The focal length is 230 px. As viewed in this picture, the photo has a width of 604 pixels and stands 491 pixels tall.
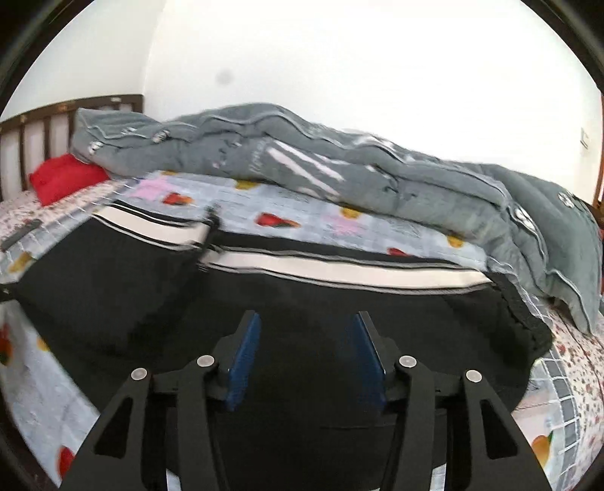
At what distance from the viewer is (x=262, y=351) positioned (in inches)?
6.65

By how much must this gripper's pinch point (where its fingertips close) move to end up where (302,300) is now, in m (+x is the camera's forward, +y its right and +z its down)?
(0.093, -0.004, 0.005)

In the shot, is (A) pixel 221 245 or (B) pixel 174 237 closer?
(B) pixel 174 237

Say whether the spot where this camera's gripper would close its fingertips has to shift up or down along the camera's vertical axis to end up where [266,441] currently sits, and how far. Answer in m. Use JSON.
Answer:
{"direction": "down", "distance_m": 0.081}

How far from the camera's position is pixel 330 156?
460mm

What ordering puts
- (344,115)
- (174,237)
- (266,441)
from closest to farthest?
(266,441)
(174,237)
(344,115)

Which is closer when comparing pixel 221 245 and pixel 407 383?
pixel 407 383

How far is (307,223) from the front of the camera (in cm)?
42.9

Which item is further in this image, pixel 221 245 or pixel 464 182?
pixel 464 182

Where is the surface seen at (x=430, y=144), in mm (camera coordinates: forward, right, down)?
(625, 408, -371)

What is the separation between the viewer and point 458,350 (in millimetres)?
181

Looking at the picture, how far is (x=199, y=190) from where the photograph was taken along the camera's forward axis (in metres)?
0.479

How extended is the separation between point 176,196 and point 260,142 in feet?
0.744

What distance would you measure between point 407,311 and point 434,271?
84 mm

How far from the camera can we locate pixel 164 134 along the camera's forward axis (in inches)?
20.58

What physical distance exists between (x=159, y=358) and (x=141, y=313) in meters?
0.048

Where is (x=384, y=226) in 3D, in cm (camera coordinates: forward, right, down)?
(45.7, 16.1, -6.3)

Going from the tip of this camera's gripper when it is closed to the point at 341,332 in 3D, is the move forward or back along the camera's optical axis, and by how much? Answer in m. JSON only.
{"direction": "forward", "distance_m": 0.067}

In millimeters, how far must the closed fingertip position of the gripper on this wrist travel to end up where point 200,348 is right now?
96

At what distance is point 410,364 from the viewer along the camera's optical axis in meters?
0.073

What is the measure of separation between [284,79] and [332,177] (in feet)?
1.725

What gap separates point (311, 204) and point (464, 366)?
1.301 ft

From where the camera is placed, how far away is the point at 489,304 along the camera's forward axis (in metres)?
0.207

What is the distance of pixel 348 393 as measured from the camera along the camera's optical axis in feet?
0.487

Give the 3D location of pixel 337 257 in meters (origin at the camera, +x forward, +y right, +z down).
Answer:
(0.293, 0.040, 0.000)

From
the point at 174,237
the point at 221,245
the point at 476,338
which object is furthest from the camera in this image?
the point at 221,245

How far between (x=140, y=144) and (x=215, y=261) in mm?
597
